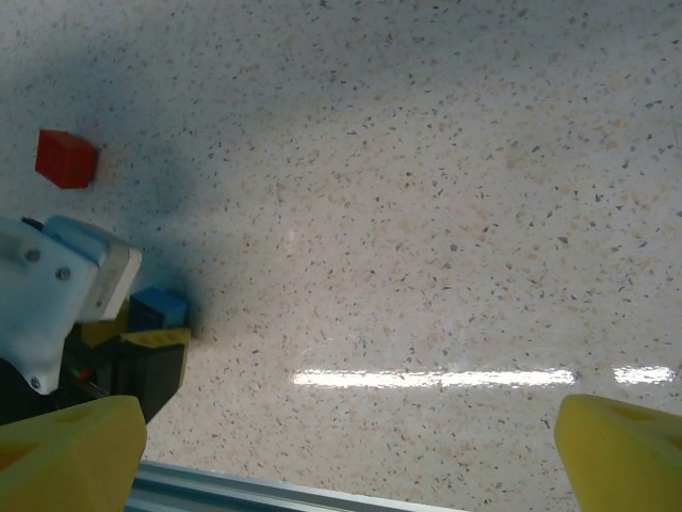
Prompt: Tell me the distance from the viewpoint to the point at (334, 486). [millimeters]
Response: Looks like 274mm.

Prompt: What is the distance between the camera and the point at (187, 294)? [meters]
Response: It's about 0.295m away.

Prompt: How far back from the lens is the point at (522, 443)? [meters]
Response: It's 0.217m away.

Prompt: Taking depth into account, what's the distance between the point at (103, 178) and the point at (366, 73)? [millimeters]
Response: I'd say 214mm.

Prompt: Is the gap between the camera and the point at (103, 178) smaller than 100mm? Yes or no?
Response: no

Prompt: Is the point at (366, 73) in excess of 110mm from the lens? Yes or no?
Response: yes

